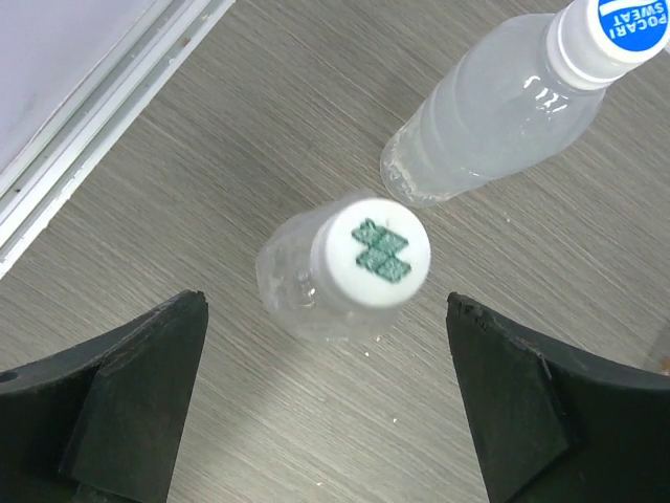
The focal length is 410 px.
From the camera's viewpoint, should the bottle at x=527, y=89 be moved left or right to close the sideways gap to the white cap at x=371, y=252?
Left.
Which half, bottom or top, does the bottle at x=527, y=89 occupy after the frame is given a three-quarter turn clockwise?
Top.
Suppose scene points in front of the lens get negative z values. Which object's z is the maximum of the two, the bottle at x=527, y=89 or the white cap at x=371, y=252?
The white cap.
